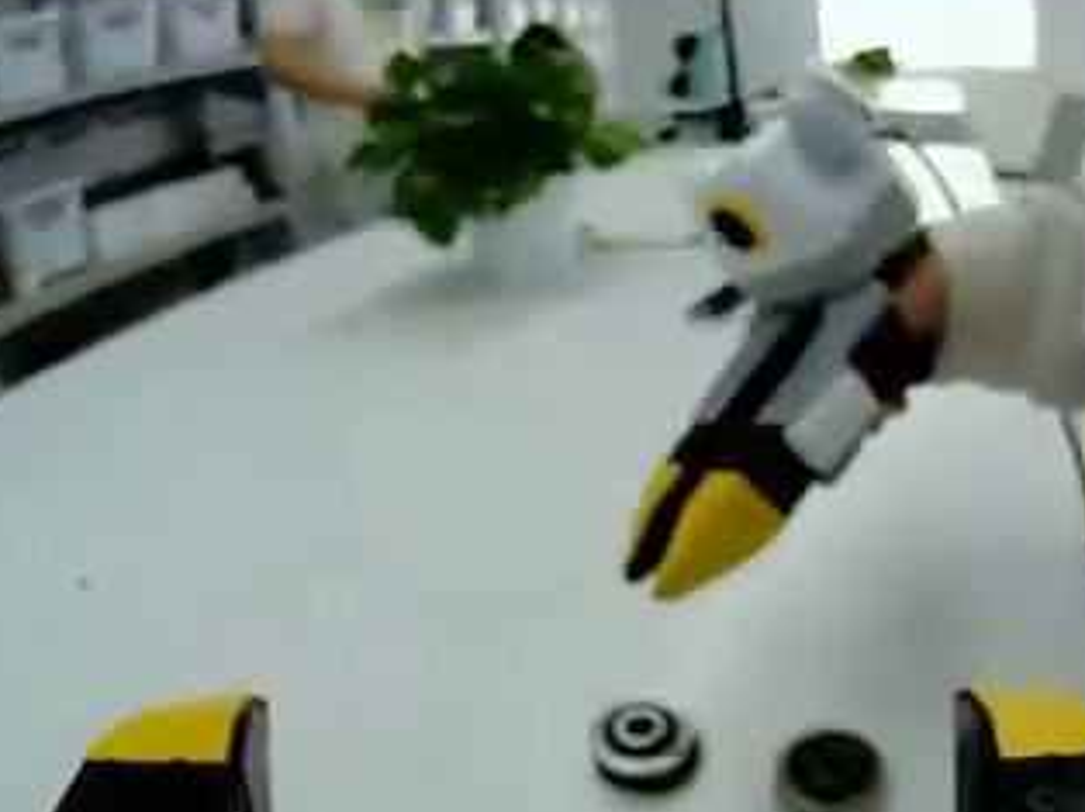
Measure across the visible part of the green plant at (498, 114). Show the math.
True size ≈ 28.4 cm
Opposite edges: (376, 172), (592, 70)
Size in the image = √((592 − 376)² + (172 − 70)²) = 239 px
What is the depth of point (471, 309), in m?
0.841
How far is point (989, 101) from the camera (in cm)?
424.5
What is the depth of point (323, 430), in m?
0.587
